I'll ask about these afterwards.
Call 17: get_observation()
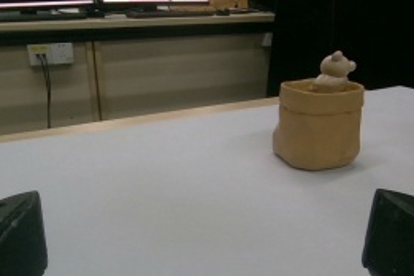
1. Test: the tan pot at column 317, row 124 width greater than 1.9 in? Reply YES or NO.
YES
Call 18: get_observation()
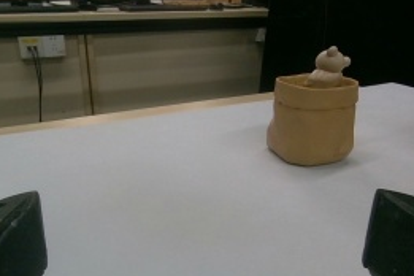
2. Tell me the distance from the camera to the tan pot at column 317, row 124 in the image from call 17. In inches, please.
about 12.5 in
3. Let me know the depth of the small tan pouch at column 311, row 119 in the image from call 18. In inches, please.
about 12.5 in
